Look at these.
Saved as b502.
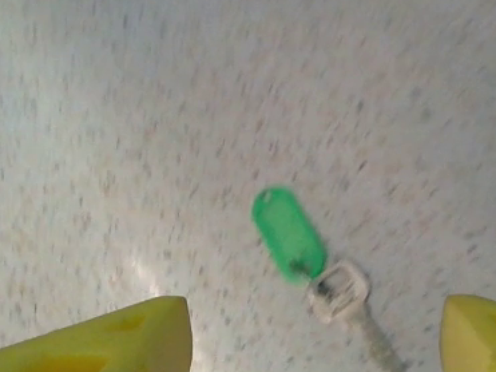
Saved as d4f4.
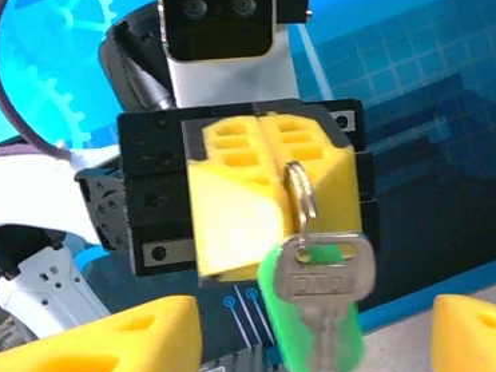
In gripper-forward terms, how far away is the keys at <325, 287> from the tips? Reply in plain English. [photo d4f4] Roughly 0.010 metres.
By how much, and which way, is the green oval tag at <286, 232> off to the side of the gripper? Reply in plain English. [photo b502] I'd say 0.011 metres left.
